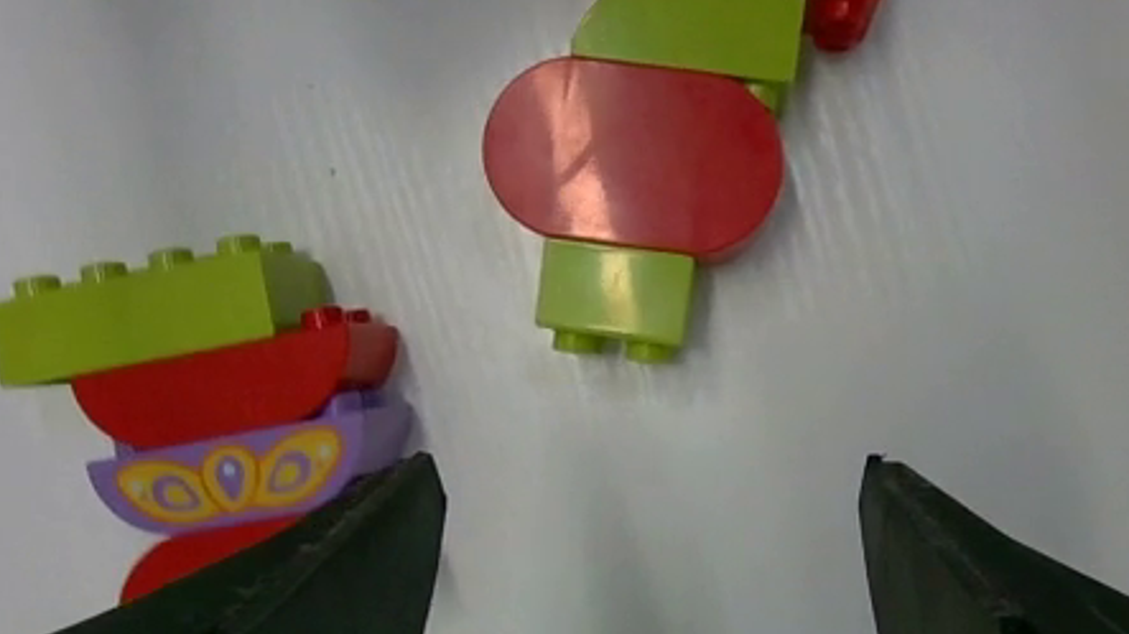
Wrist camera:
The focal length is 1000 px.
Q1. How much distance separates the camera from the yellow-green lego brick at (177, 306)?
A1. 214 millimeters

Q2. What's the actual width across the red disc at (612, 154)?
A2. 37 millimeters

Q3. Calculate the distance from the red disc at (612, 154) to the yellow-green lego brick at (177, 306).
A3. 100 millimeters

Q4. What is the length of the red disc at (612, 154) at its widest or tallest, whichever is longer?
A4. 63 millimeters

